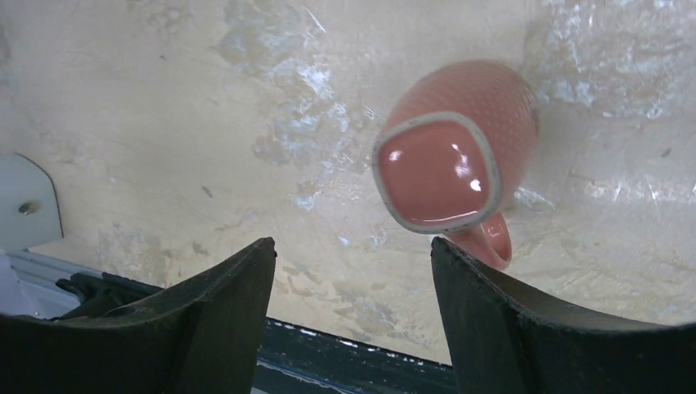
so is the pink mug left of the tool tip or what no
